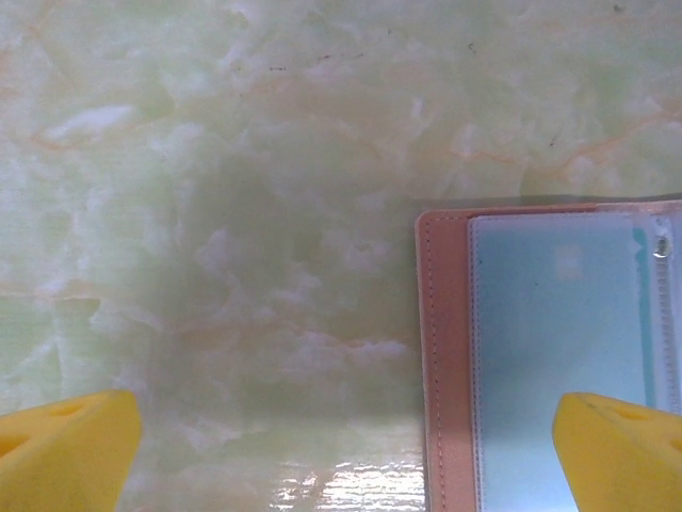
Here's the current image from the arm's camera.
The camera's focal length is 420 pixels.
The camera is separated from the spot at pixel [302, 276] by 14 cm.
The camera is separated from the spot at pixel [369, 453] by 14 cm.
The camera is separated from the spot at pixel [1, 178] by 14 cm.
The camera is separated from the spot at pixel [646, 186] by 14 cm.
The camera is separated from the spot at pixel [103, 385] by 14 cm.
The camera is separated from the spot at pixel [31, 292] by 14 cm.
